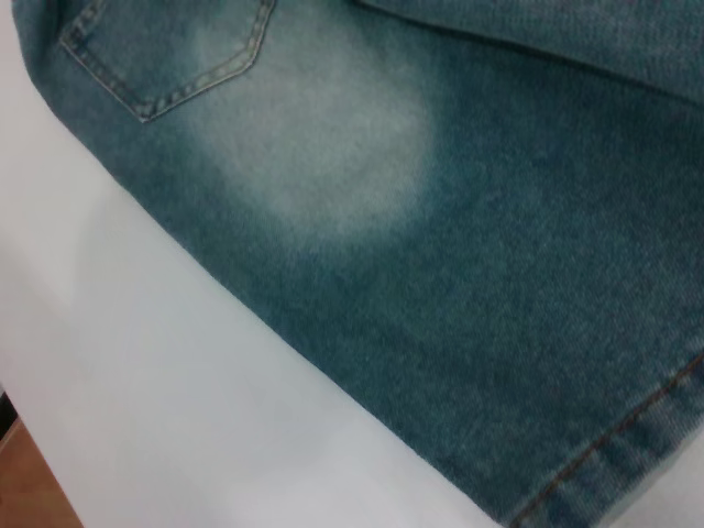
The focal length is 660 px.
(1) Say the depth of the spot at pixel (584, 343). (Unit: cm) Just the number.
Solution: 20.8
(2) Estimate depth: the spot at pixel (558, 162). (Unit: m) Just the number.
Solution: 0.229
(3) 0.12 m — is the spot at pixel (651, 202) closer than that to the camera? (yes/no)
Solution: no
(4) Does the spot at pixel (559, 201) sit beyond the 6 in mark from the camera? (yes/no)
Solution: yes
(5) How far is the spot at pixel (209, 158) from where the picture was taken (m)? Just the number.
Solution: 0.309
